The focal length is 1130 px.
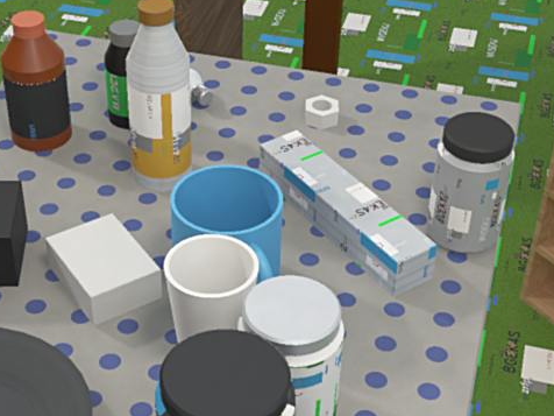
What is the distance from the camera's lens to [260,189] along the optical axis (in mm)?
931

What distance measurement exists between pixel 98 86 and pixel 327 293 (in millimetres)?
494

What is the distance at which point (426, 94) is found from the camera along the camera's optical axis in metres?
1.19

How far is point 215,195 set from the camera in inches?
37.23

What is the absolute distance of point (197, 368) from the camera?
706 mm

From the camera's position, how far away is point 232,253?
0.85 m

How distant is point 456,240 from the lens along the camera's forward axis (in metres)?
0.98

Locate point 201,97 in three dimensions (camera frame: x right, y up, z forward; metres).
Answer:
(-0.076, 0.111, 1.138)

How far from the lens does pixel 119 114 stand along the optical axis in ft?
3.66

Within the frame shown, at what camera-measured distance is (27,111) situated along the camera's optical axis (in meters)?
1.06

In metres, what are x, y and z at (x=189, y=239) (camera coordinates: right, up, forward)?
(-0.066, -0.023, 0.842)

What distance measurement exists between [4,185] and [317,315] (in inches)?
13.19

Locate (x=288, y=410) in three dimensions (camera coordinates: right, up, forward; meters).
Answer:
(0.007, -0.126, 0.704)

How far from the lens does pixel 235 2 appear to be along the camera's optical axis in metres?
2.54
